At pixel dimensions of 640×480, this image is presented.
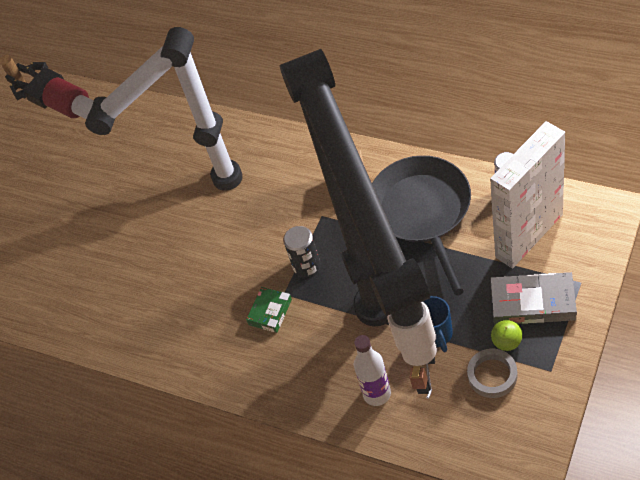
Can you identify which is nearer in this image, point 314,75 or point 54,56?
point 314,75

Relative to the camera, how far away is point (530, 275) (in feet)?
7.865

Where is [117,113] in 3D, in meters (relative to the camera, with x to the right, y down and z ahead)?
(-0.438, -0.274, 2.394)

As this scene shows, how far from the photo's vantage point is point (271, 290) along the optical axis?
8.201 ft

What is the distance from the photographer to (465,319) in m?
2.407

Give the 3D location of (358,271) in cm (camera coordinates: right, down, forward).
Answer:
(7.9, 6.4, 226.1)

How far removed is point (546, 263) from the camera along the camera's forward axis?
8.039ft

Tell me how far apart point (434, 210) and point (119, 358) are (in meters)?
0.798

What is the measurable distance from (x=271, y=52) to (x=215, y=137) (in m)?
1.677

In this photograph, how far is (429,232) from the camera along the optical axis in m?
2.541

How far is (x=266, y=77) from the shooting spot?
408.5 centimetres

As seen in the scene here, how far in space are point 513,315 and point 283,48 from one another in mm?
2078

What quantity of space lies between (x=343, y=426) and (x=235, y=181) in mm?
701

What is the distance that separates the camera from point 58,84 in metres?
2.434

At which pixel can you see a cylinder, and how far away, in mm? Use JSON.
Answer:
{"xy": [11, 67], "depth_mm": 2496}

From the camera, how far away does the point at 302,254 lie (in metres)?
2.451

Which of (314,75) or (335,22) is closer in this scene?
(314,75)

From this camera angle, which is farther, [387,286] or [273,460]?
[273,460]
